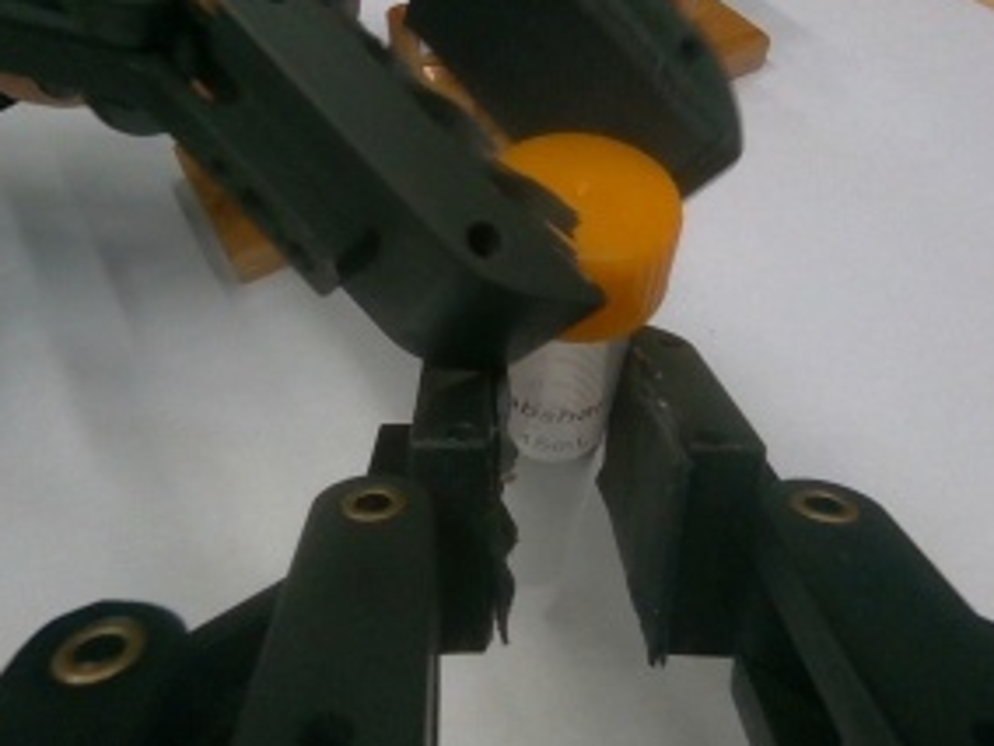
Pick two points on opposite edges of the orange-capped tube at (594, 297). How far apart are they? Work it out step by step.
Real size ≈ 4.1 cm
Endpoints: (590, 133), (598, 445)
Size in pixels = √((598 - 590)² + (445 - 133)²) = 312 px
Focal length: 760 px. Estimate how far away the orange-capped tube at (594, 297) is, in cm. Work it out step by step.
Depth = focal length × real size / size in pixels = 760 × 4.1 / 312 = 10.0 cm
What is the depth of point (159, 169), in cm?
30.1
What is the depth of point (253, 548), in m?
0.210
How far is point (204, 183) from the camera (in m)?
0.273
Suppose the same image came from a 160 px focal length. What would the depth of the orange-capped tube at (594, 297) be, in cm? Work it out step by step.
Depth = focal length × real size / size in pixels = 160 × 4.1 / 312 = 2.1 cm
